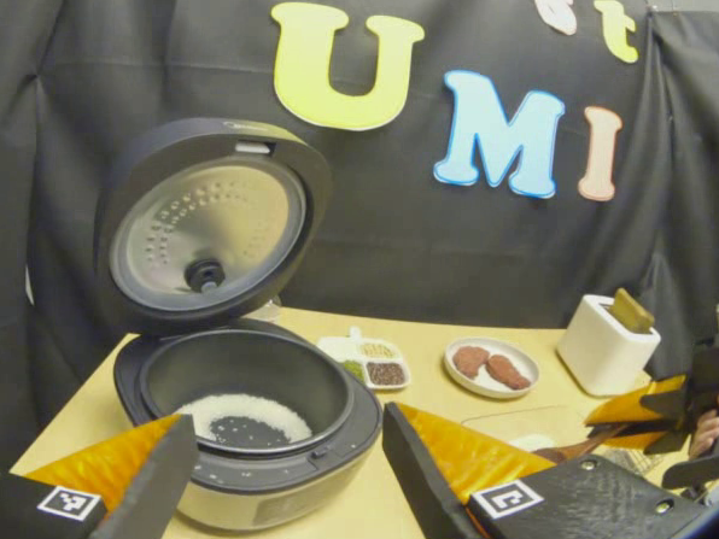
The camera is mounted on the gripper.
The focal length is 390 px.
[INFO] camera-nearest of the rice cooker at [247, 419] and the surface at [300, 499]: The surface at [300, 499].
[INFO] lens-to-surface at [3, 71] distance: 0.408m.
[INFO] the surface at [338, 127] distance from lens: 0.780m.
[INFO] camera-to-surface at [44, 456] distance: 0.293m.
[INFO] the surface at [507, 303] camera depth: 1.067m.
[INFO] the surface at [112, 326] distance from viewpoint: 0.804m.
